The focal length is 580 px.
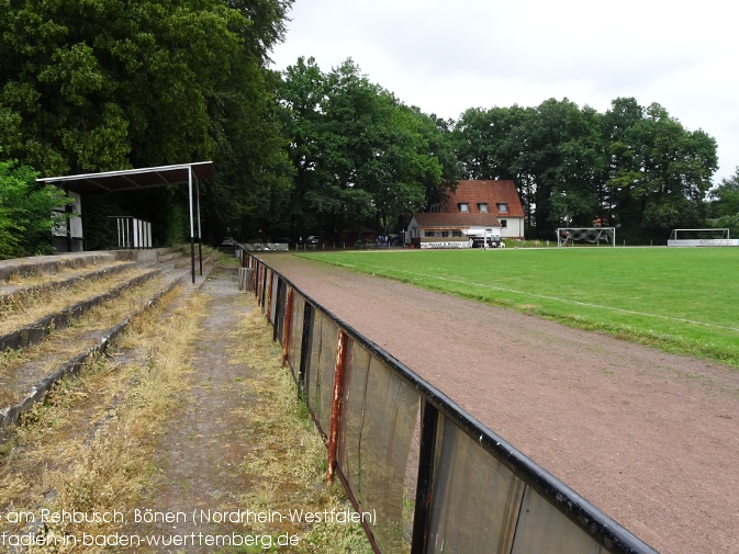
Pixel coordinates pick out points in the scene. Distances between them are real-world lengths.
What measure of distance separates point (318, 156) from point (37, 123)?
42.5 meters

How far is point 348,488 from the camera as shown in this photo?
375cm

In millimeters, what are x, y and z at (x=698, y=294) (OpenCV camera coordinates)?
(8892, 474, 15464)

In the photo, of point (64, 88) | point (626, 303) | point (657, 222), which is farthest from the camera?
point (657, 222)

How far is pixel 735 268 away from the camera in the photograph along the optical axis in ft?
81.9

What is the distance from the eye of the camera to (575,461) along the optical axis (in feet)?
14.5

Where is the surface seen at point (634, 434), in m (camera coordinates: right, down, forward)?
(2.31, 1.38, 5.01)

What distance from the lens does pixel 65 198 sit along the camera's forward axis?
16.0 m

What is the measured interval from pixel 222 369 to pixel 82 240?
14.3 m

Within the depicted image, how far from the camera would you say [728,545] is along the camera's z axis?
10.7ft

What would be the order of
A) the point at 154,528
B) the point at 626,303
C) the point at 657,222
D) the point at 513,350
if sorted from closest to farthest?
the point at 154,528 → the point at 513,350 → the point at 626,303 → the point at 657,222

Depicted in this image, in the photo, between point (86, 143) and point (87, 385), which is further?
point (86, 143)

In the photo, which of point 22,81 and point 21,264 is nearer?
point 21,264

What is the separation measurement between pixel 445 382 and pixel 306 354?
5.88ft

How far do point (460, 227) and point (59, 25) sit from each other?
64.2 metres

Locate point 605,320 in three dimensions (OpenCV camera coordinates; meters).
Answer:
(4.55, 0.85, 11.07)

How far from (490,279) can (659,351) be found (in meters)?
13.1

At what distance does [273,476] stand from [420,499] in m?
2.00

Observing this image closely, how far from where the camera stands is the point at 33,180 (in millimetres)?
14783

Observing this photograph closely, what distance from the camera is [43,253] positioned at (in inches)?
585

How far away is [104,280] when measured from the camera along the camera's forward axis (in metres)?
11.4

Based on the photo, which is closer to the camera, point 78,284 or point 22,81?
point 78,284

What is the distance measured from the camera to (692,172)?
73.2 meters
